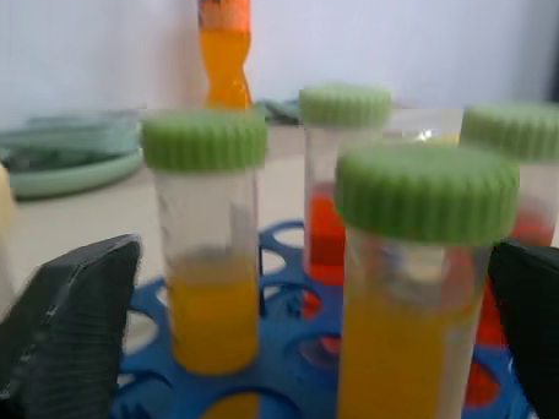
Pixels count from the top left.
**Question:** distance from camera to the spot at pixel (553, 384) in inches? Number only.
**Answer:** 3.0

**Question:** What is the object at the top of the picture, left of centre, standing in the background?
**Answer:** It is a bottle with orange contents, blurry and partly cut off by the top edge.

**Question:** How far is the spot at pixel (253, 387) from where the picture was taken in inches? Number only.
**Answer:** 5.2

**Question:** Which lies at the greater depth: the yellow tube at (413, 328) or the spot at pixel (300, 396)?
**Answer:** spot at pixel (300, 396)

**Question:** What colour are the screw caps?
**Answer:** The screw caps are green.

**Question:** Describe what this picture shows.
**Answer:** Clear tubes with green caps, holding yellow-orange or red liquid, stand in a blue rack on a table between two dark gripper fingers, with an orange bottle and a stack of greenish items blurred behind them.

